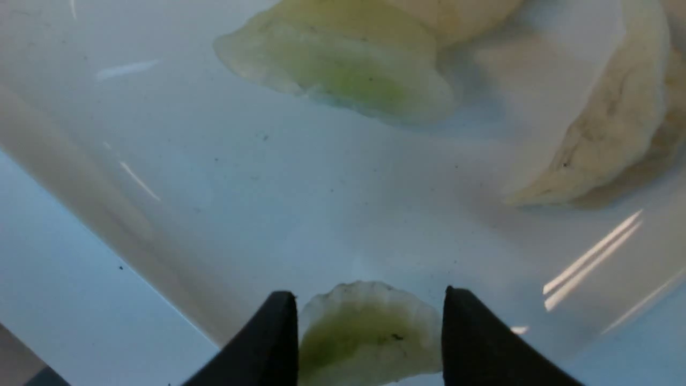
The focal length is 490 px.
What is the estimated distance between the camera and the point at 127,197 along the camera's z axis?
17.6 centimetres

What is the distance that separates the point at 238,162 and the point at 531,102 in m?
0.09

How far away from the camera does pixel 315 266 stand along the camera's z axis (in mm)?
163

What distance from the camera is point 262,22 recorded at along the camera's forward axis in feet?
0.42

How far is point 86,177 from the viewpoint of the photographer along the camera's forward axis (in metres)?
0.18

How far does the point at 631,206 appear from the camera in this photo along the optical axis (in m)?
0.13

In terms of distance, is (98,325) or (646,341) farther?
(98,325)

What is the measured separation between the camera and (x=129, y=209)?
17.7 cm

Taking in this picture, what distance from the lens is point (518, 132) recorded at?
0.14 metres

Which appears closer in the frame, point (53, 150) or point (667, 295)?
point (667, 295)

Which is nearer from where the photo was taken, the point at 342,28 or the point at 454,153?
the point at 342,28

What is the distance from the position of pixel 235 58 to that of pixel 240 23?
0.03 meters

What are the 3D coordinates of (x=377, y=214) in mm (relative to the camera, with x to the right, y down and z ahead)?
(8, 4, 152)

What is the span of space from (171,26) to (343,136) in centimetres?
6.6

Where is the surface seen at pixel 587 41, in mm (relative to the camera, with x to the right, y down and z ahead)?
(61, -42, 126)

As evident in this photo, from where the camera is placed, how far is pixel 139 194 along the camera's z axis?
0.574ft

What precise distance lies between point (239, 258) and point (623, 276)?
0.393 ft

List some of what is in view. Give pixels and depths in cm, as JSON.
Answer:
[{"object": "plate", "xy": [333, 215], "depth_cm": 15.7}, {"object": "green-filled dumpling", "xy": [365, 338], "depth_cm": 11.4}]
